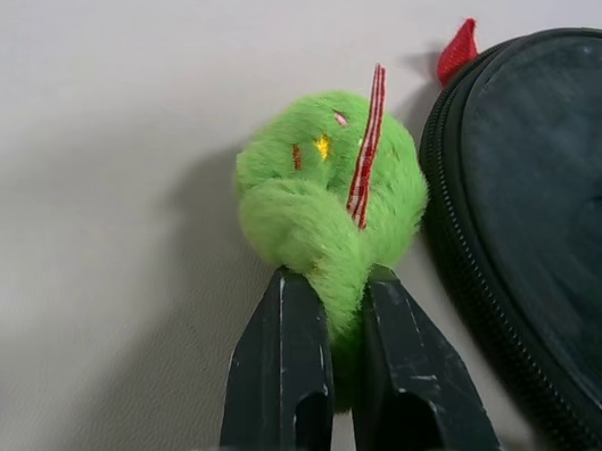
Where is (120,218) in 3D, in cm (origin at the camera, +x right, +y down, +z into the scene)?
(-4.7, -0.2, 11.6)

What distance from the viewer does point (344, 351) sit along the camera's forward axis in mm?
75

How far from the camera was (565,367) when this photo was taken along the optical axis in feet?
0.335

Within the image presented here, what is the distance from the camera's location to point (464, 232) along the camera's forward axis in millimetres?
118

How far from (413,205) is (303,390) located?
5.9 cm

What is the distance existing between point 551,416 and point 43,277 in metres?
0.121

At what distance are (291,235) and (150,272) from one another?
0.043m

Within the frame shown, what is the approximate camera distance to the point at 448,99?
149 mm

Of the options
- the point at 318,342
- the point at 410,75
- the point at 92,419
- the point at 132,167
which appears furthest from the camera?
the point at 410,75

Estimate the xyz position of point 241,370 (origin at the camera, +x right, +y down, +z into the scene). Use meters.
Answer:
(-0.009, 0.021, 0.065)

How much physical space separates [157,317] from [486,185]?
9.6 cm

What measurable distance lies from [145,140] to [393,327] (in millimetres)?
94

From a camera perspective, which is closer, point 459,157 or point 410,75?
point 459,157

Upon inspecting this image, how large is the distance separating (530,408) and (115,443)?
0.093m

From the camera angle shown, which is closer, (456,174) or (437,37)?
(456,174)

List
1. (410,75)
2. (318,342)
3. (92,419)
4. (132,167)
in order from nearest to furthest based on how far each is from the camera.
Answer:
(318,342) → (92,419) → (132,167) → (410,75)

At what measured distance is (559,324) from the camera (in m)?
0.113

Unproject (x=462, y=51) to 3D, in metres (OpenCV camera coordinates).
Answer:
(0.062, -0.066, 0.174)

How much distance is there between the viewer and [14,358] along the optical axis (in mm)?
93

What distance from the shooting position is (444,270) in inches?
4.80

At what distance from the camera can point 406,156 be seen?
108mm

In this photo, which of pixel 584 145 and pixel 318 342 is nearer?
pixel 318 342

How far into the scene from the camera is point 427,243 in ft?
0.425
